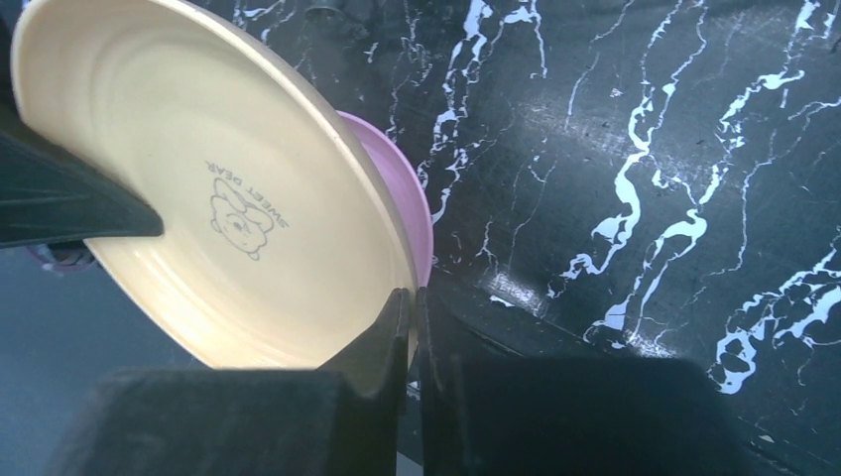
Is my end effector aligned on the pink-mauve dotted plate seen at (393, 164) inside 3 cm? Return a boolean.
false

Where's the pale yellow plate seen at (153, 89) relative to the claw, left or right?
left

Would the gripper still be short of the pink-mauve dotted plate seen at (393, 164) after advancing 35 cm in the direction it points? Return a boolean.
false

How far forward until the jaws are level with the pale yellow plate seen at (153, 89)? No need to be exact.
8 cm

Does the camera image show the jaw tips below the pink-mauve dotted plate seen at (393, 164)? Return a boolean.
true

